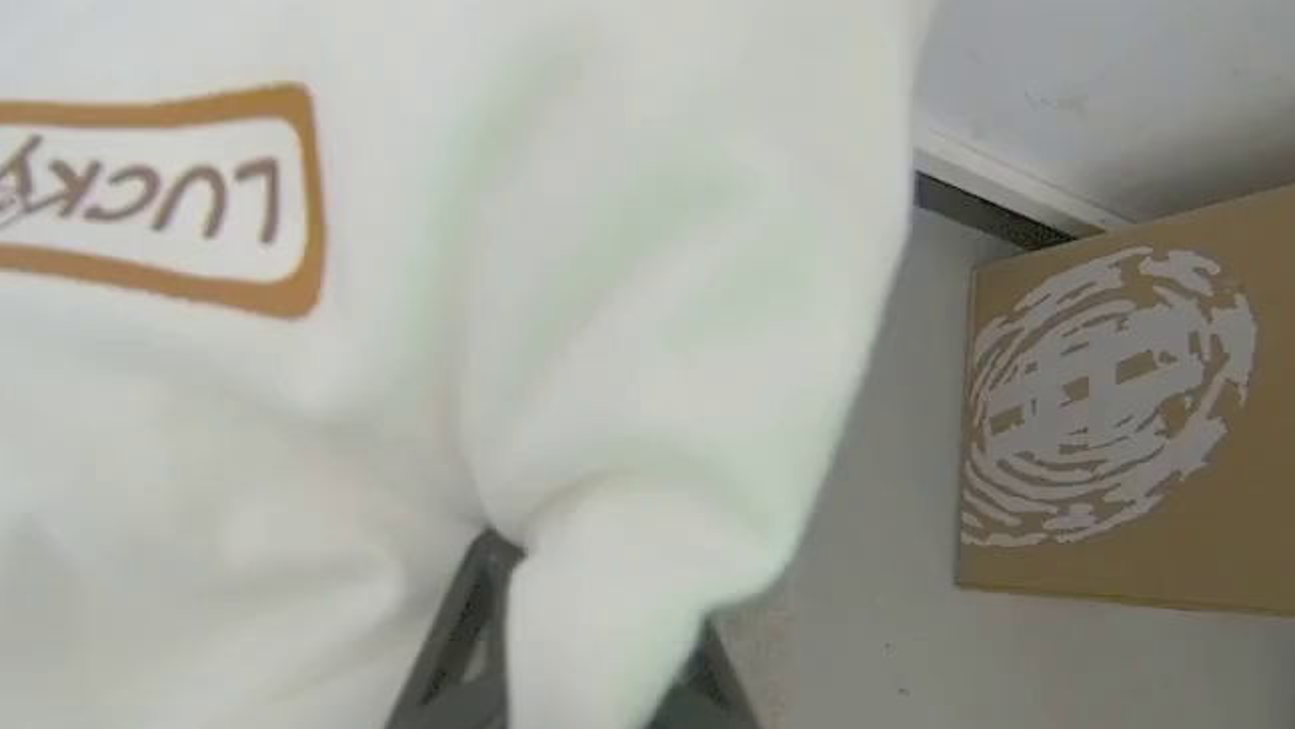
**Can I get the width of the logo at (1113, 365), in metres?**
0.173 m

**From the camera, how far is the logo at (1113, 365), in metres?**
0.634 m

